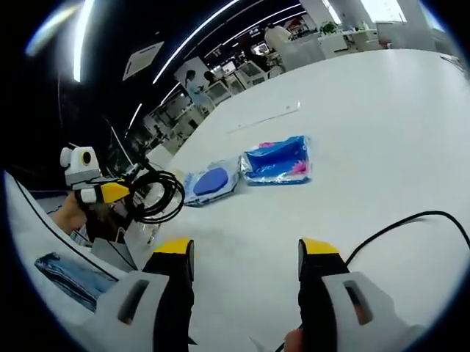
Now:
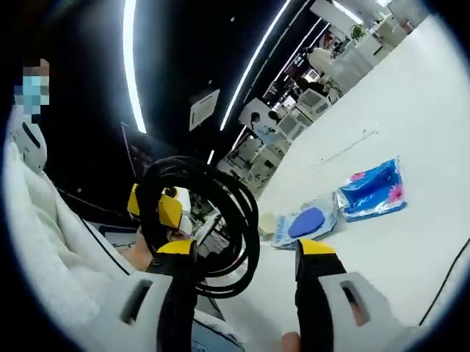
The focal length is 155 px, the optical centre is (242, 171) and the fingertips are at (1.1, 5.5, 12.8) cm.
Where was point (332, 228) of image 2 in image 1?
[232, 189]
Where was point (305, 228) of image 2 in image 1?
[209, 186]
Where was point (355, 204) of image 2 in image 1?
[258, 170]
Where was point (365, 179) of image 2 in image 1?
[271, 148]
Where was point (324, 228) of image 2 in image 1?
[225, 188]
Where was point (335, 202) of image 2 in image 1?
[239, 165]
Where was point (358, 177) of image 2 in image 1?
[267, 146]
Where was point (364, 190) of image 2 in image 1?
[269, 158]
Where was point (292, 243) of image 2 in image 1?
[196, 201]
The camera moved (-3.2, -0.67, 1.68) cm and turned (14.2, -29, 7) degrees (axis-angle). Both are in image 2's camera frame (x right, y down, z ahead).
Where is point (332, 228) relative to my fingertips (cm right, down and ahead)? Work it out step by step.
Match in image 1: (232, 189)
Lens distortion: too large to triangulate
Depth by eye ≈ 23.9 cm
Right of the camera ≈ 16.6 cm
Down from the camera ≈ 10.6 cm
Offset = (right, down, depth) − fingertips = (16.6, 10.6, 23.9) − (1.1, 5.5, 12.8) = (15.5, 5.1, 11.1) cm
Between the fingers? no
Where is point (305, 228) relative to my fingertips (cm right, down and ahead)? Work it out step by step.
Match in image 1: (209, 186)
Lens distortion: too large to triangulate
Depth by eye ≈ 31.7 cm
Right of the camera ≈ 14.2 cm
Down from the camera ≈ 13.1 cm
Offset = (right, down, depth) − fingertips = (14.2, 13.1, 31.7) − (1.1, 5.5, 12.8) = (13.1, 7.6, 18.9) cm
Between the fingers? no
